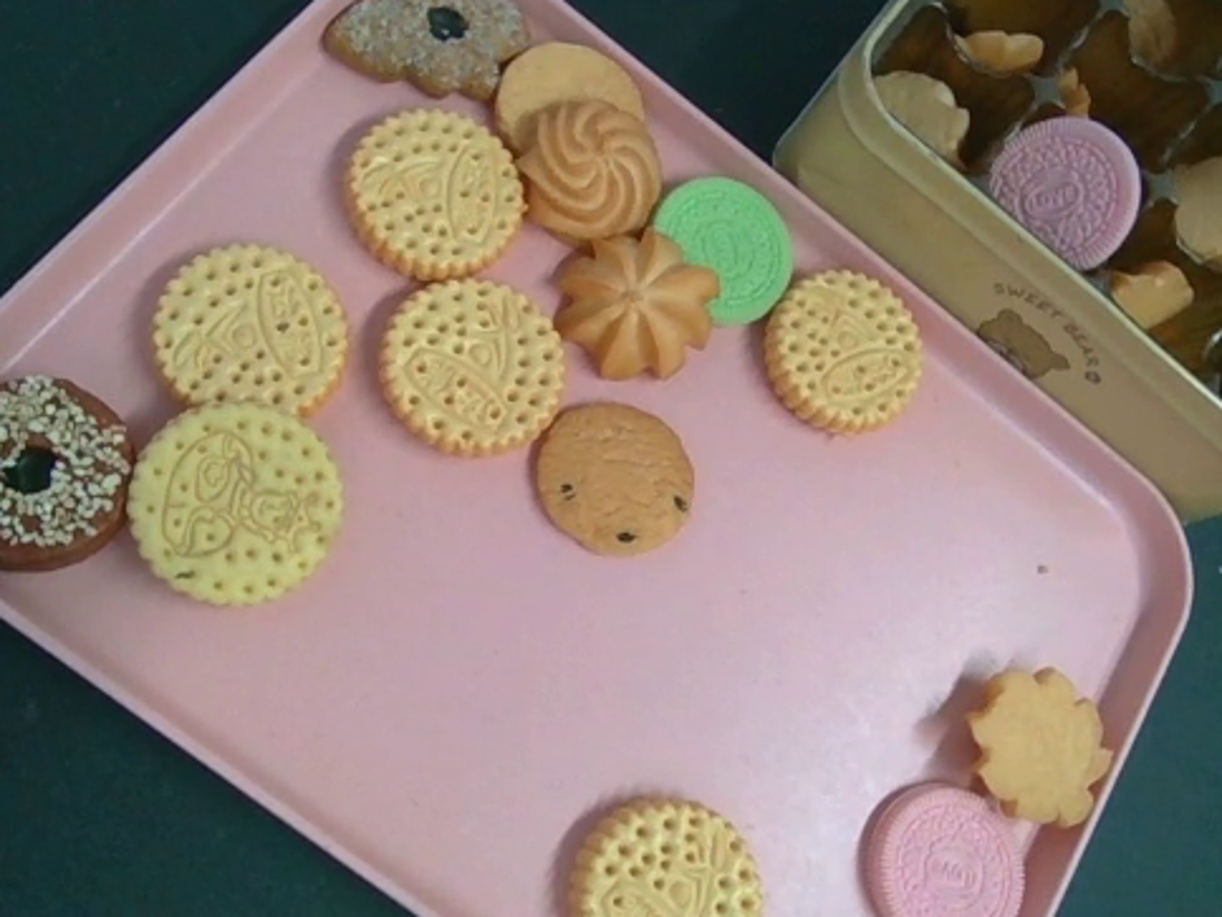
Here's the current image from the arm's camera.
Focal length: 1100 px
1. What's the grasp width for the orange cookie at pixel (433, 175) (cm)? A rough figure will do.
roughly 5 centimetres
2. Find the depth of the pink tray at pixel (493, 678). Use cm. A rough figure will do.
I'd say 28 centimetres.
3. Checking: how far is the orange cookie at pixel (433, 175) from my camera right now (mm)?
Close to 292 millimetres.
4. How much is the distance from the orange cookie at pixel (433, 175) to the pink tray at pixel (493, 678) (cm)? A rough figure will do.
About 13 centimetres, straight-line.
